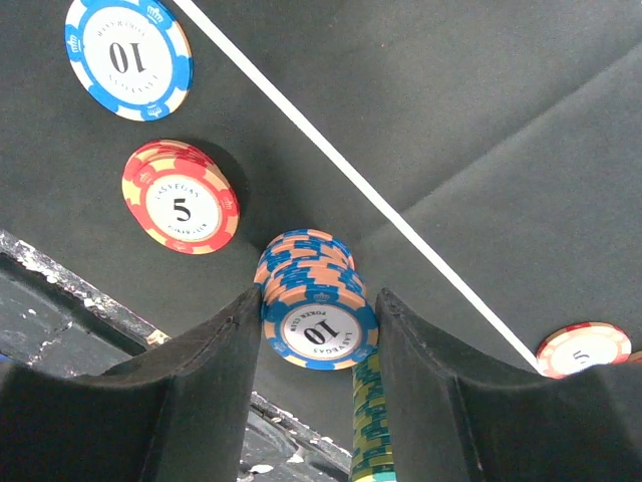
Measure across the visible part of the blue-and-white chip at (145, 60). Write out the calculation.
Physical size ≈ 4.0 cm
Edge pixels: (70, 60), (191, 60)
Apparent size = 191 - 70 = 121 px
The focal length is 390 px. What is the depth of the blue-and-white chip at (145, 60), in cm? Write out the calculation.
Depth = focal length * physical size / apparent size = 390 * 4.0 / 121 = 12.9 cm
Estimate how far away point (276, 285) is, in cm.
13.6
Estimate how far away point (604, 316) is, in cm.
17.4
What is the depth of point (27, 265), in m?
0.205
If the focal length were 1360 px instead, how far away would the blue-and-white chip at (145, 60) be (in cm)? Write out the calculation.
Depth = focal length * physical size / apparent size = 1360 * 4.0 / 121 = 45.0 cm
